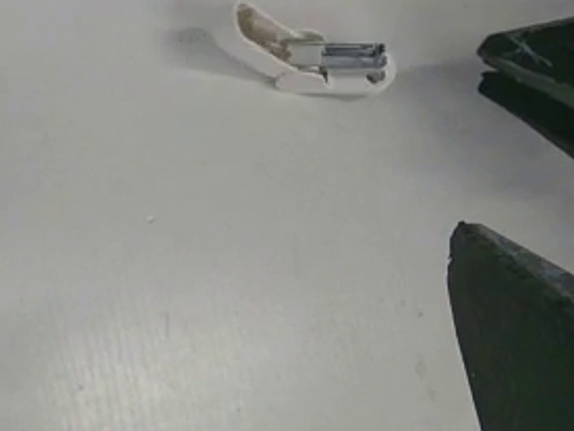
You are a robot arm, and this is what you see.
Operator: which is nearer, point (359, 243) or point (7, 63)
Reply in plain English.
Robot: That's point (7, 63).
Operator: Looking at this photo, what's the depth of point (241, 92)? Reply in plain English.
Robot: It's about 0.426 metres away.
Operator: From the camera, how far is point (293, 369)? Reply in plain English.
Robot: Somewhere near 0.407 metres.
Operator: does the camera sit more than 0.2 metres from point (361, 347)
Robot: yes
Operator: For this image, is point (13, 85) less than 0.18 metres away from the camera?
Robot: no
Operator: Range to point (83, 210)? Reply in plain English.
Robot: Close to 0.376 metres.
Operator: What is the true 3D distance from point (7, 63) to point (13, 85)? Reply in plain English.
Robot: Around 0.012 metres, point to point.
